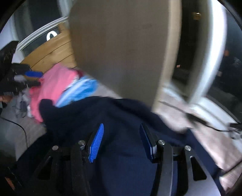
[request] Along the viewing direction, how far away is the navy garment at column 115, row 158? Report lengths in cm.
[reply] 15.6 cm.
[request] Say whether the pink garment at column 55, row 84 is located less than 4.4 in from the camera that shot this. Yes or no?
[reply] No.
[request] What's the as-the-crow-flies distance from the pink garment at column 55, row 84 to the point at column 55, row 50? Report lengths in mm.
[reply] 331 mm.
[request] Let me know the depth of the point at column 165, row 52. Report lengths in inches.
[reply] 4.2 in.
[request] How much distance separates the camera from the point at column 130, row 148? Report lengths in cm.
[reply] 17.0 cm.
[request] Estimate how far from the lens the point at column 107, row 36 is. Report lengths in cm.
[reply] 17.4 cm.
